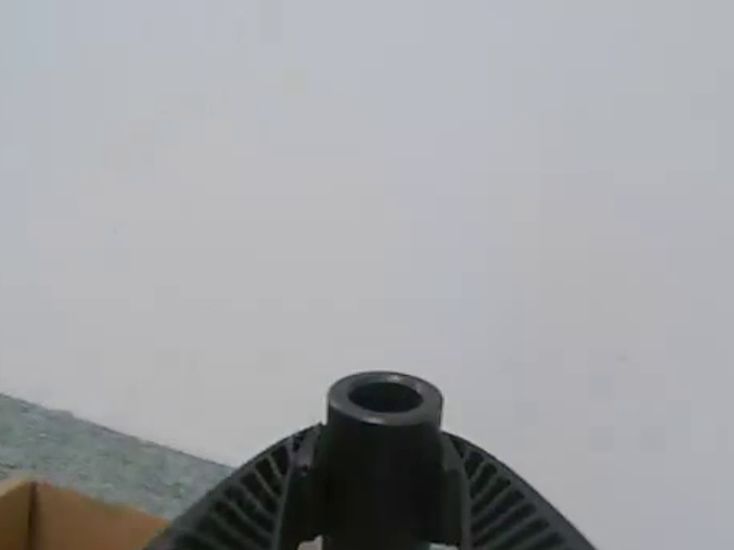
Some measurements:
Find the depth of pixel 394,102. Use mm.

The camera is 451 mm from pixel 394,102.

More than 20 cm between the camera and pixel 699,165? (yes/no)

yes

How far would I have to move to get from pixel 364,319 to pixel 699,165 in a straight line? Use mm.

About 231 mm, straight-line.

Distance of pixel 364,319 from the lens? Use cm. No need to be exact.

Pixel 364,319 sits about 47 cm away.

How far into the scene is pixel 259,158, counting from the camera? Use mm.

That's 469 mm.

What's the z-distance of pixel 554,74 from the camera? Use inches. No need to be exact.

17 in from the camera.

